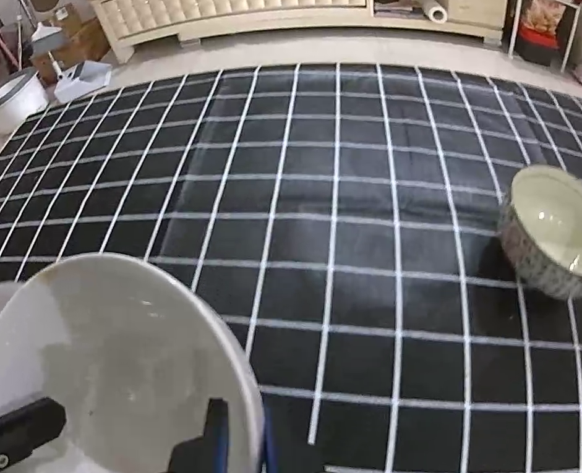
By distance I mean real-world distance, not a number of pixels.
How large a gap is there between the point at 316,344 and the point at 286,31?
5.138ft

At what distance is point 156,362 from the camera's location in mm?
136

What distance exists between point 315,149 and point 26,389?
30.6cm

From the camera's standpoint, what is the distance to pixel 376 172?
1.080 ft

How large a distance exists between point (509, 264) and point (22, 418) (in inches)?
12.63

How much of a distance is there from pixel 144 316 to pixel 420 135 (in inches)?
12.65

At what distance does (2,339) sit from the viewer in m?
0.105

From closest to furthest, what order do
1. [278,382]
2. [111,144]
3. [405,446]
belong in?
[405,446] → [278,382] → [111,144]

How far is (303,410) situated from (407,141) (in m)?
0.266

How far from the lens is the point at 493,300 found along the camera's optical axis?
9.78 inches

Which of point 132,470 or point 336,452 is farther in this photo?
point 336,452

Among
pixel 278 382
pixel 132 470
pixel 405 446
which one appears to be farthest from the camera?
pixel 278 382

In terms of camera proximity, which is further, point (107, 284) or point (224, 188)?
point (224, 188)

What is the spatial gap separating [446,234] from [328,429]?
0.174 metres

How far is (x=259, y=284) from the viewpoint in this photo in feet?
0.893

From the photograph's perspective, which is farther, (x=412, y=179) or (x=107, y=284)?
(x=412, y=179)

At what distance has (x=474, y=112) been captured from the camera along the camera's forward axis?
0.380m

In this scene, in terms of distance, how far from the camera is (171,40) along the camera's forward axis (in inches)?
62.43

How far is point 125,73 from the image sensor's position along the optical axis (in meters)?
1.451

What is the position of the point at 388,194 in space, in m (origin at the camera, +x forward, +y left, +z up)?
(0.313, -0.082, 0.037)

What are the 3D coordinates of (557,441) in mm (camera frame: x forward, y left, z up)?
(182, -189, -123)

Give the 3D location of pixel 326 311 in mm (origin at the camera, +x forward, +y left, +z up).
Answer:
(255, -25, -51)

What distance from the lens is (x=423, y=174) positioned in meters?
0.325
